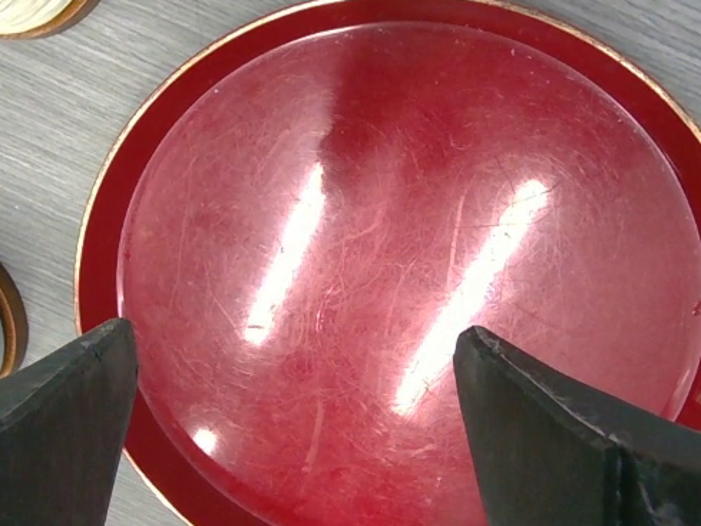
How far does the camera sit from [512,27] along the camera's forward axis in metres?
0.249

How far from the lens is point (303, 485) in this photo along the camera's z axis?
0.341 metres

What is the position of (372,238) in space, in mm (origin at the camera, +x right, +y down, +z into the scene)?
(10, -11, 292)

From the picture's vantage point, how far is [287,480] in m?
0.341

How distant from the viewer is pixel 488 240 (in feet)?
0.937

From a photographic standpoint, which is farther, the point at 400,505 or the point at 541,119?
the point at 400,505

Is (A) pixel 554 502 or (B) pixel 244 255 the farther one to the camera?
(B) pixel 244 255

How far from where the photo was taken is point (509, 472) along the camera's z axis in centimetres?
11.2

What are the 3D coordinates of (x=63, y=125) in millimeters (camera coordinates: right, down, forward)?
(-139, -67, 291)

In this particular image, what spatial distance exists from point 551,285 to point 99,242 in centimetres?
21.4

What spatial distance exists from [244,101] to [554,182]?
14.1cm

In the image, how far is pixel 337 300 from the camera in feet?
0.995

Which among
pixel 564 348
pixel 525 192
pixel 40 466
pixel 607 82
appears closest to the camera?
pixel 40 466

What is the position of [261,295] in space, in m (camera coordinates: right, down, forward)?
(-0.045, 0.016, 0.307)

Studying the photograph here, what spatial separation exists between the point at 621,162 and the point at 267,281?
0.167m

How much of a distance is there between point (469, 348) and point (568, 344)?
176mm

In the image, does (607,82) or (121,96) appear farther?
(121,96)

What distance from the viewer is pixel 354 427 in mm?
325

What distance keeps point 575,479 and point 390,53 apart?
21.3cm

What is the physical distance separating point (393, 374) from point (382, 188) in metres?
0.095

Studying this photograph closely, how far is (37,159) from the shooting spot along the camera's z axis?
0.979 feet

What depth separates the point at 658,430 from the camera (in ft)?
0.282

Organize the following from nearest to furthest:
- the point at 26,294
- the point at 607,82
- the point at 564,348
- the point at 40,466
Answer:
the point at 40,466, the point at 607,82, the point at 564,348, the point at 26,294
